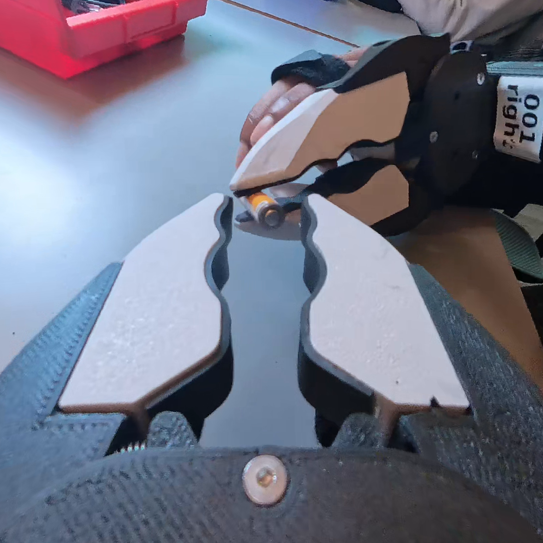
Less than 14 centimeters between the lens and the spot at (136, 46)? Write 1 for yes and 0 for no. 0
Tell me how far into the scene the spot at (419, 405) sits, measured from the camera. In centimetres, please. Leave out the unit. 6.7
Let me know the depth of the spot at (175, 342). In centimetres, please. Leave out the unit. 7.6
Estimate the distance from the camera to the spot at (364, 431). In centimetres, please. Leave out the unit. 6.2
